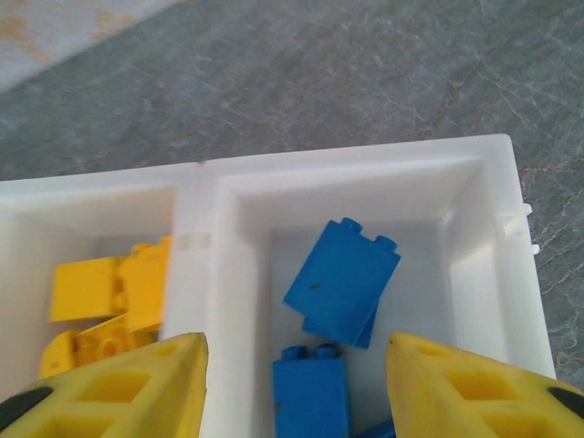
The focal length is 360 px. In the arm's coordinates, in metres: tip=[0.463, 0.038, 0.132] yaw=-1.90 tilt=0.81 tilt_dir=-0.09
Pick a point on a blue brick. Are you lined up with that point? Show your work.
Blue brick: at (312, 393)
Spot straight below the gripper: (338, 343)
Error right in the image ≈ -0.012 m
Error up in the image ≈ -0.021 m
Image right, in the arm's axes = (cos(yaw), sin(yaw)) = (cos(-1.90), sin(-1.90)) = (-0.323, -0.946)
Image up, in the arm's axes = (-sin(yaw), cos(yaw)) = (0.946, -0.323)
Move = error right × image right + error up × image up = -0.012 × (-0.323, -0.946) + (-0.021) × (0.946, -0.323) = (-0.016, 0.018) m
Target = tip + move = (0.463, 0.038) + (-0.016, 0.018) = (0.447, 0.056) m
Distance to move = √((-0.016)² + 0.018²) = 0.024 m
Lined up (within 0.02 m)? 0.024 ≥ 0.02, so no
